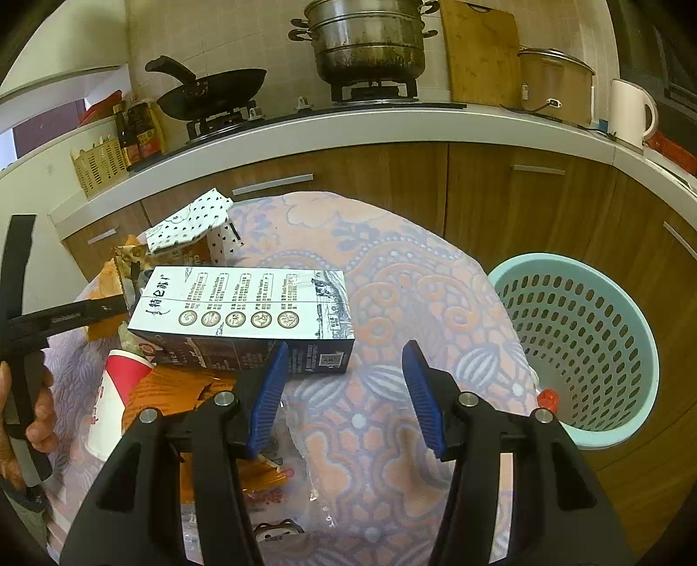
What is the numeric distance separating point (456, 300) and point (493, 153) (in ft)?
1.154

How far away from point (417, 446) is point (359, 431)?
33 millimetres

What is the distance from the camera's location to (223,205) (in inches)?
7.83

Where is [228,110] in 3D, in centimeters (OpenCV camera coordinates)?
(-31.9, -46.5, 56.0)

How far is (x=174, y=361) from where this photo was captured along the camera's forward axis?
0.448 feet

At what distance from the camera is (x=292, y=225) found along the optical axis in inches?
11.85

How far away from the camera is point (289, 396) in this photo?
0.152 m

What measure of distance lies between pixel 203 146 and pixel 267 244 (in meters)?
0.252

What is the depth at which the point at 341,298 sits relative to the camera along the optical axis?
15.4 cm

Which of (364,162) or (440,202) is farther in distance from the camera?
(440,202)

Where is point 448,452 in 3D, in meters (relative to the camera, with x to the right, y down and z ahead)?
(0.029, 0.048, 0.061)

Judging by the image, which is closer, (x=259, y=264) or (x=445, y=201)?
(x=259, y=264)

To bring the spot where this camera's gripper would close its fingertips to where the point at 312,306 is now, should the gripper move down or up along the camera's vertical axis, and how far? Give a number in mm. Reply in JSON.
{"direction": "up", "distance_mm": 24}

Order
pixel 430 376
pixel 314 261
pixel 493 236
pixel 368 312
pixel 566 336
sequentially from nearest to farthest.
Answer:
pixel 430 376 → pixel 368 312 → pixel 314 261 → pixel 566 336 → pixel 493 236

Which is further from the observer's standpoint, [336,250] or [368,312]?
[336,250]

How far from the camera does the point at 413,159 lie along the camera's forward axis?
397 mm

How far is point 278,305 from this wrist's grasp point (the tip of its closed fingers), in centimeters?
4.8

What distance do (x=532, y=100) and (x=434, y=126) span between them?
1.781 feet

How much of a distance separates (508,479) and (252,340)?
15.7 cm

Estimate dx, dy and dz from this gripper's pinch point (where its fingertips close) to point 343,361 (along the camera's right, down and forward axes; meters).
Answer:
(-0.004, 0.008, 0.021)

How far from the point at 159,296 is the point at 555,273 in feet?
1.452

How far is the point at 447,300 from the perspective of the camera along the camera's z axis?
192 mm

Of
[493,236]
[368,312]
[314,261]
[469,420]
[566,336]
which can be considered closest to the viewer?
[469,420]

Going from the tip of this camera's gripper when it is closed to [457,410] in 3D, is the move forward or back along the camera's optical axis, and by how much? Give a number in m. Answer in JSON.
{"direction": "back", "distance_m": 0.057}

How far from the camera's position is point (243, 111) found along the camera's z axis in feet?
1.917

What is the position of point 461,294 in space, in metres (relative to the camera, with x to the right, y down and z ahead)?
(0.088, 0.009, 0.194)

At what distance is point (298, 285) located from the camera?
0.156m
